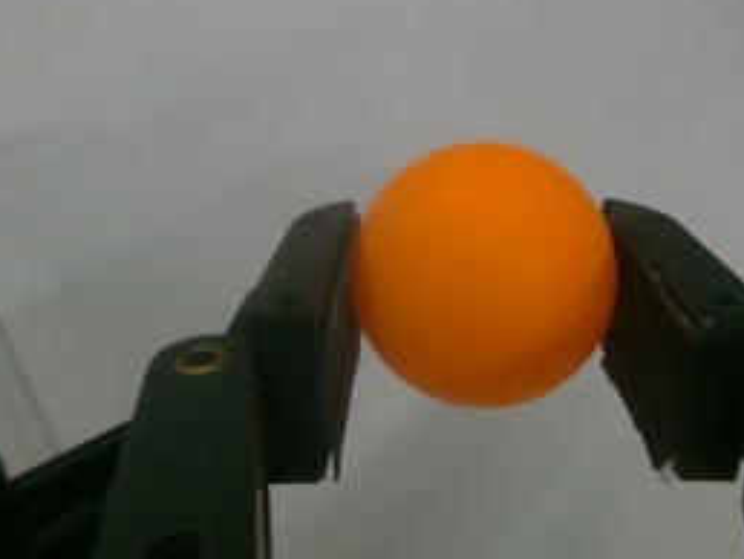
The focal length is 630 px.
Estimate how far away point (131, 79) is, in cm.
22.8
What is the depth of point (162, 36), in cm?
24.2
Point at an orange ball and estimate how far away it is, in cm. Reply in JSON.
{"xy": [483, 280], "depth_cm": 7.0}
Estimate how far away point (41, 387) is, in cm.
16.8
